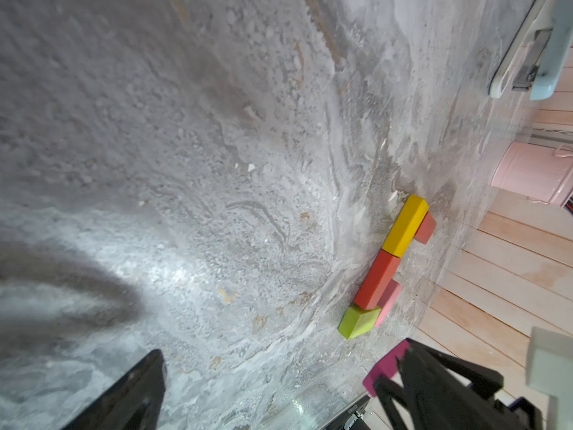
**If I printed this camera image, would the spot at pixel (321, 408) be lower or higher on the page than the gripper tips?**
In the camera image, the spot at pixel (321, 408) appears lower than the gripper tips.

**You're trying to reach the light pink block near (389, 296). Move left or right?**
Right, I think.

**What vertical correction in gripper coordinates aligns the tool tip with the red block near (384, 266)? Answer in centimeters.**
For the arm to point straight at the red block near (384, 266), its up/down shift in the tool frame is 6.1 cm down.

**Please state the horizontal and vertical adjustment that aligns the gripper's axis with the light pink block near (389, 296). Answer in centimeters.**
To line the gripper up with the light pink block near (389, 296) in its own frame, it should move 12.6 cm to the right and 11.8 cm down.

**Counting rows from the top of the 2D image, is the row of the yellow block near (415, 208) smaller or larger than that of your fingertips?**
The row number is smaller for the yellow block near (415, 208).

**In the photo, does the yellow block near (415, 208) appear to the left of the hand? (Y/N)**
N.

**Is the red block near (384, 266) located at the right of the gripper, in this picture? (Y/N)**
Y.

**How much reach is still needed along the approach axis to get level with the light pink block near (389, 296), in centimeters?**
Around 15.5 cm to go.

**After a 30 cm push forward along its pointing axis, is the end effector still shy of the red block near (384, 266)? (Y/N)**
N.

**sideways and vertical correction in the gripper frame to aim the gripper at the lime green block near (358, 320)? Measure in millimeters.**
The gripper should go 77 mm to the right and 110 mm down.

